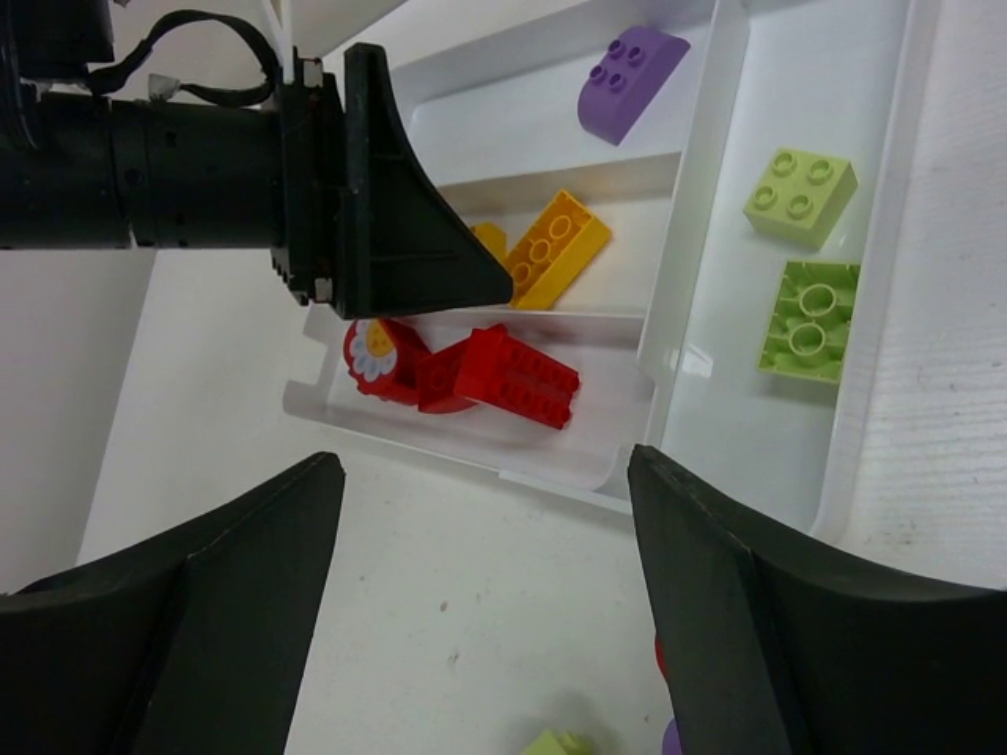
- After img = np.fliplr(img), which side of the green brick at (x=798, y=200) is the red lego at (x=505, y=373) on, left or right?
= right
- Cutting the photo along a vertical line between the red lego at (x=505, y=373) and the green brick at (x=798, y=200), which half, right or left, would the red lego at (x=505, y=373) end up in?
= left
